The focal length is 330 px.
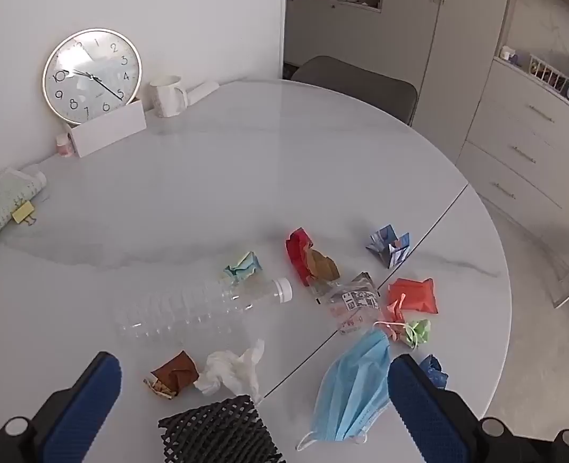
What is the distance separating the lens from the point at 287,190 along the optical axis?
611 mm

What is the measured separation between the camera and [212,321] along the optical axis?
40.9 cm

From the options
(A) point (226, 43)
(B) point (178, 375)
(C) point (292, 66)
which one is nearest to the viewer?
(B) point (178, 375)

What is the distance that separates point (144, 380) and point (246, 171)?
440 millimetres

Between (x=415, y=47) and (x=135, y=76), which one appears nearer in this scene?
(x=135, y=76)

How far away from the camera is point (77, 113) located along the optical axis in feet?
2.149

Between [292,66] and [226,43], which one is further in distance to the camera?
[292,66]

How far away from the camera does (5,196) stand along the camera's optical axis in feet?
1.671

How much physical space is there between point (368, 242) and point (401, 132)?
469mm

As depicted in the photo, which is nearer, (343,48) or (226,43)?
(226,43)

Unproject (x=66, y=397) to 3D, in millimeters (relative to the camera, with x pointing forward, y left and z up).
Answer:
(68, 61, -46)

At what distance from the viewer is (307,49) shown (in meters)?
2.322

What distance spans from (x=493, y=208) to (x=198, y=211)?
2085 mm

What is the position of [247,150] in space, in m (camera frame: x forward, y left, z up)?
(0.703, 0.078, 0.178)

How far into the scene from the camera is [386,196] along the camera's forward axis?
2.073 feet

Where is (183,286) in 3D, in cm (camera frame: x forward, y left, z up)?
(44.3, 14.3, -7.6)

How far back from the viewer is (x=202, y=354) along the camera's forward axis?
0.376m

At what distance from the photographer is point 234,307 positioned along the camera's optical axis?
1.405 feet

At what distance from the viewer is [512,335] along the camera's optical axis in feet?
4.130

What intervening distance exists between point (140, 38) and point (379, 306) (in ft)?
2.787

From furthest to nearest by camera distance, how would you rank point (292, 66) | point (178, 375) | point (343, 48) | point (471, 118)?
point (292, 66)
point (343, 48)
point (471, 118)
point (178, 375)

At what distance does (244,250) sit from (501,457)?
1.519 feet

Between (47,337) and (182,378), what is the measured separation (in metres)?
0.220
